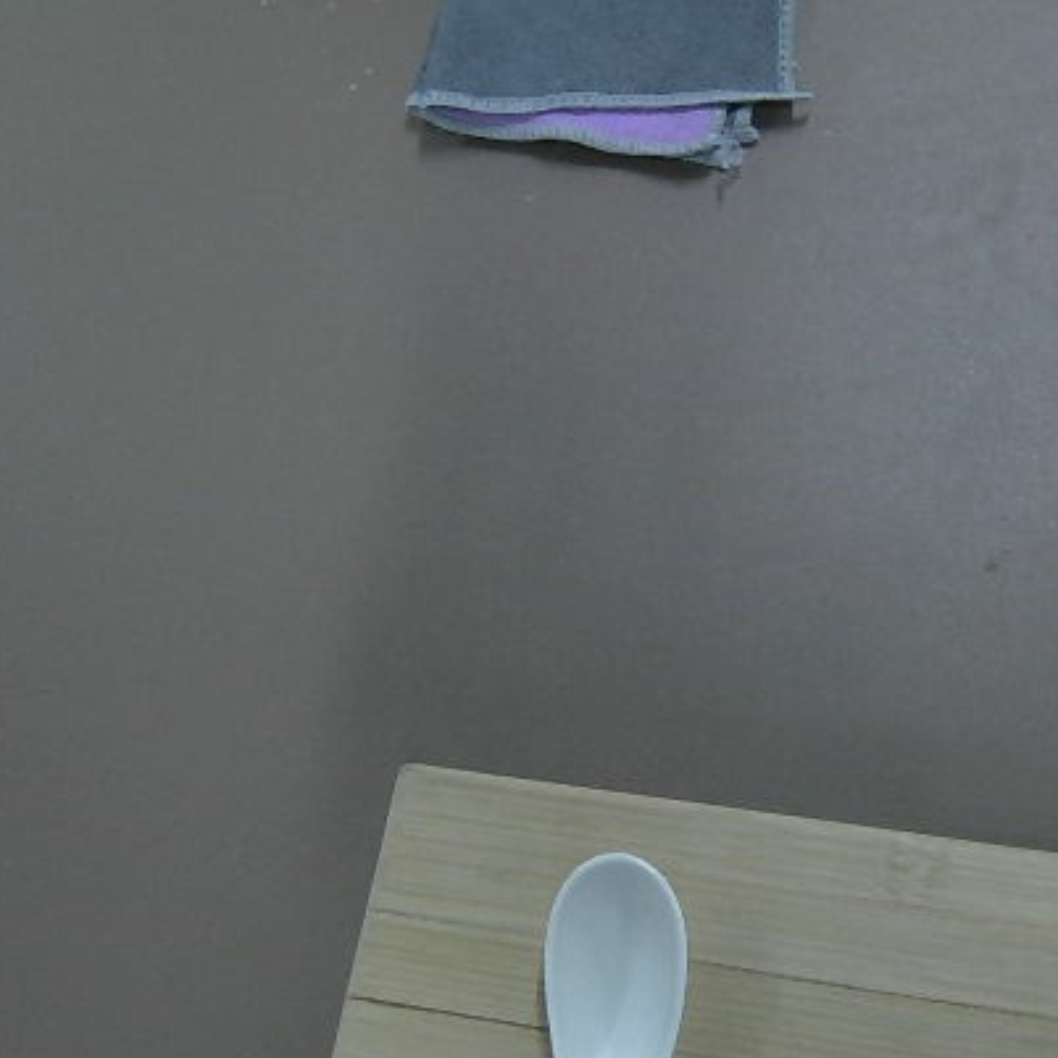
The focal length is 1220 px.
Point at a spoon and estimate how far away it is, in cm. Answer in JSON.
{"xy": [617, 922], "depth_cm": 30.8}
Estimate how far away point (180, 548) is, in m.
0.386
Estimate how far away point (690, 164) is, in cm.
42.4
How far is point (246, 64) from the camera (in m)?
0.453
